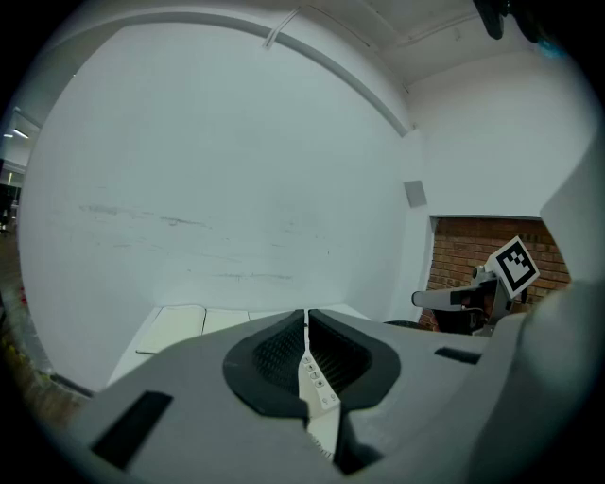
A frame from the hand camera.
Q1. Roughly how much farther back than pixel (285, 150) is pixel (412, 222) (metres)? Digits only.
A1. 0.486

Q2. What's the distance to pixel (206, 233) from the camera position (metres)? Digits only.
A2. 0.403

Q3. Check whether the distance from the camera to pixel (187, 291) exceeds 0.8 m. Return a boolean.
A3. false

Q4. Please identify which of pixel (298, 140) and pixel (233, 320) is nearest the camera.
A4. pixel (233, 320)

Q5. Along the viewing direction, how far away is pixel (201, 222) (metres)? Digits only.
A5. 0.394

